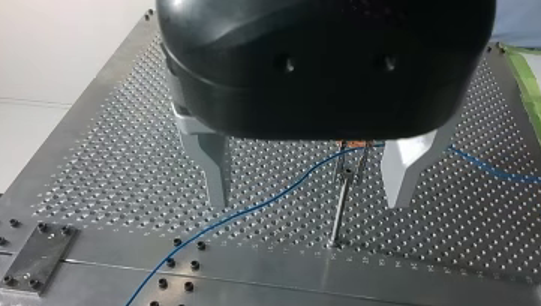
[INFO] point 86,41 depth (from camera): 173.9 centimetres
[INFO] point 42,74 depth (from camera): 186.1 centimetres
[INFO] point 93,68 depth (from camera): 181.8 centimetres
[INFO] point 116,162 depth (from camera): 68.3 centimetres
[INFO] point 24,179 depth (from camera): 64.9 centimetres
